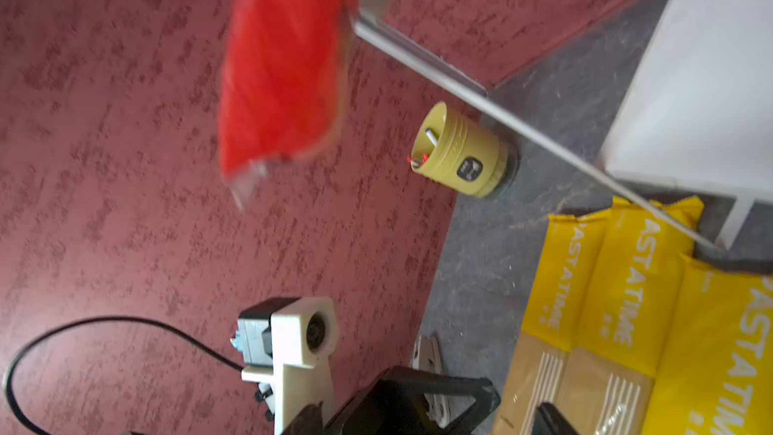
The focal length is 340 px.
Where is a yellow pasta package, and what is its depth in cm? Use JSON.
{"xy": [575, 233], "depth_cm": 39.7}
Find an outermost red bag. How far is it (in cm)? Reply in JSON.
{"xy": [283, 77], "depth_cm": 7.4}
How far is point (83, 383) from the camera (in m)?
0.547
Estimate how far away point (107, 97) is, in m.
0.553
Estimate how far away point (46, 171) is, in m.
0.524
